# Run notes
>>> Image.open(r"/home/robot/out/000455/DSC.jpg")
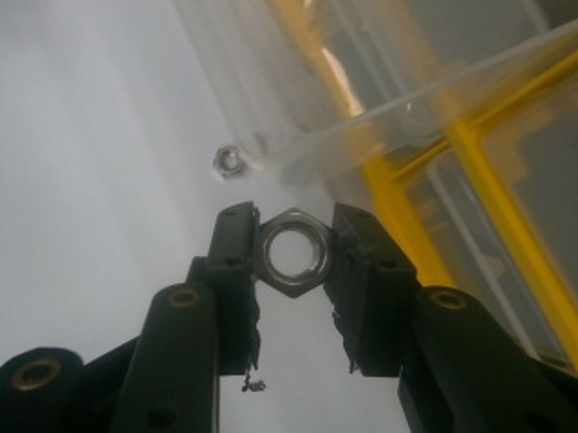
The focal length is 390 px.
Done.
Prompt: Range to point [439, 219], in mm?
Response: Approximately 247 mm

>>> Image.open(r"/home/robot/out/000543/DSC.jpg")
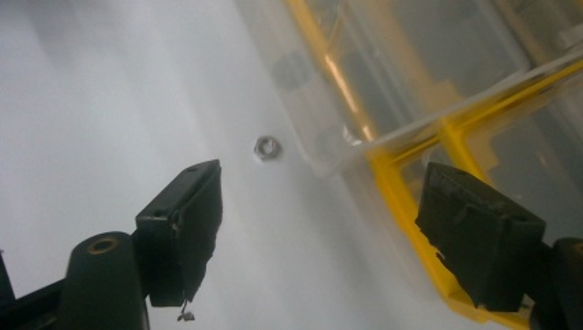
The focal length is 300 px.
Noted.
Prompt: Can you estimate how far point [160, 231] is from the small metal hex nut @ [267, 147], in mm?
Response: Approximately 224 mm

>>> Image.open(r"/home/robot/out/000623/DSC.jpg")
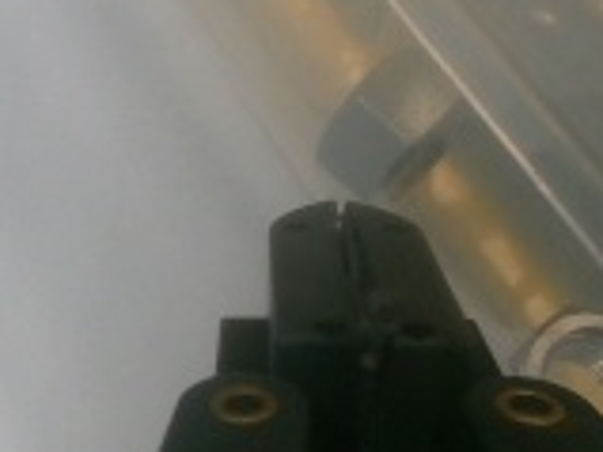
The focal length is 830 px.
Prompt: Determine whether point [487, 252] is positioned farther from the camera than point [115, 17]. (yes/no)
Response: No

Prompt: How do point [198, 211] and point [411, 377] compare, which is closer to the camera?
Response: Point [411, 377]

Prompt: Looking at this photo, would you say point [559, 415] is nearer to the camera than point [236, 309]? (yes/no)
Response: Yes

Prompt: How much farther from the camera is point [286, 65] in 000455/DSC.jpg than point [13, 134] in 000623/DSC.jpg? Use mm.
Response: 46 mm

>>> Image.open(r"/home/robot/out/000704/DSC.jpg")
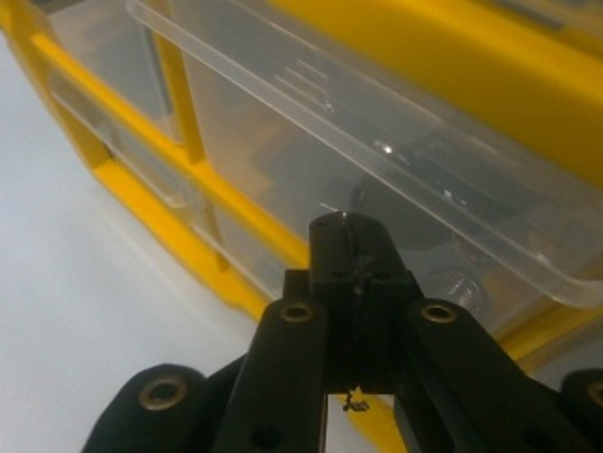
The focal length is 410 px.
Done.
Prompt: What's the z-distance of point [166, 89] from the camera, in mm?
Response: Approximately 144 mm

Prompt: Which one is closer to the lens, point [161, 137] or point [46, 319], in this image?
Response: Point [161, 137]

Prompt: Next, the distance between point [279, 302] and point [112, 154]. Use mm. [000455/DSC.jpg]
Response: Approximately 164 mm

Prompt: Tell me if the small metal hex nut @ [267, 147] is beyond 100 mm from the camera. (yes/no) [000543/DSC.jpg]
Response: Yes

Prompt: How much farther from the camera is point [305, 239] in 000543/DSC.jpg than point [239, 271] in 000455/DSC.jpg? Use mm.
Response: 196 mm

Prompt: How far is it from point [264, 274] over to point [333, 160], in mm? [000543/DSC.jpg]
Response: Approximately 123 mm

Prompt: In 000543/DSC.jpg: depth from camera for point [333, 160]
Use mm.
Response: Approximately 290 mm

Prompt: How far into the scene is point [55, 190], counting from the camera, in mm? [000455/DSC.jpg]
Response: Approximately 274 mm

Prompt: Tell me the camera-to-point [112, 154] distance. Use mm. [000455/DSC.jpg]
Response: Approximately 282 mm

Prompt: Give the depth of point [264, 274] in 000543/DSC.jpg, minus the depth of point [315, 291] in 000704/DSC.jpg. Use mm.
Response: 181 mm

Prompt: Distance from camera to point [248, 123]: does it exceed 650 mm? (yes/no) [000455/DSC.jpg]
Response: No

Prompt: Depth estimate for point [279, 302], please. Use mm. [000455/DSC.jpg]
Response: Approximately 278 mm

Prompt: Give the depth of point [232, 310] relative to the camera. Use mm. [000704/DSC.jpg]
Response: Approximately 254 mm

